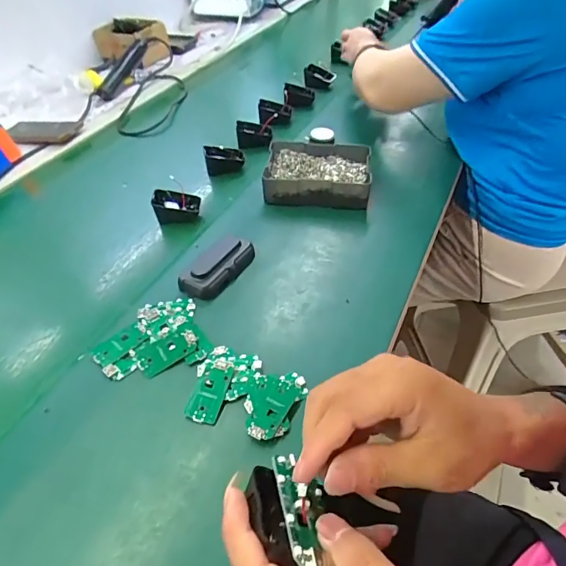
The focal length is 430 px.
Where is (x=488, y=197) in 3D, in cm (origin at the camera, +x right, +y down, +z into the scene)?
(35.4, -14.6, 72.6)

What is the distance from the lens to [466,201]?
77.7 centimetres

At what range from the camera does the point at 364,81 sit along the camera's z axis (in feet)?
2.380

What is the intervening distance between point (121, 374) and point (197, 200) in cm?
31.3

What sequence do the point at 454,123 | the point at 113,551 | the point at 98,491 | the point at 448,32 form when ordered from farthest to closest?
the point at 454,123
the point at 448,32
the point at 98,491
the point at 113,551

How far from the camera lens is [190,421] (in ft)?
1.334

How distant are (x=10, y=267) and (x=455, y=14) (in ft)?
2.652

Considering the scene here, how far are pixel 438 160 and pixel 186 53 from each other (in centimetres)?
85.8

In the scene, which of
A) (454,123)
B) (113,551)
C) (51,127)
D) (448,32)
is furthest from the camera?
(51,127)

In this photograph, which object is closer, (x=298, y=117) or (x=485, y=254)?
(x=485, y=254)

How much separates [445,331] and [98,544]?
3.895 ft

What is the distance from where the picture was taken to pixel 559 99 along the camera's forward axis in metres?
0.630

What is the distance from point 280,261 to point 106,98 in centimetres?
76.7

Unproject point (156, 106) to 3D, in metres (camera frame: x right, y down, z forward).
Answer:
(-0.286, -0.399, 0.976)

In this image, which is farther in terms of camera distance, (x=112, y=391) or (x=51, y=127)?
(x=51, y=127)

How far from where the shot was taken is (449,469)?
0.725 feet

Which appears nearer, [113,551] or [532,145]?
[113,551]

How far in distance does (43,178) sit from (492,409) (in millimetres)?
891

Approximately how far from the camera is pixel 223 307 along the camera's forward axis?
517 mm

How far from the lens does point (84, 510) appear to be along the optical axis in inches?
14.30

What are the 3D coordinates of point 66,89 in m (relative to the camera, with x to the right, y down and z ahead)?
(-0.545, -0.489, 1.094)

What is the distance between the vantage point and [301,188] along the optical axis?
25.04 inches

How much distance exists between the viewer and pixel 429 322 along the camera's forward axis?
1.328m
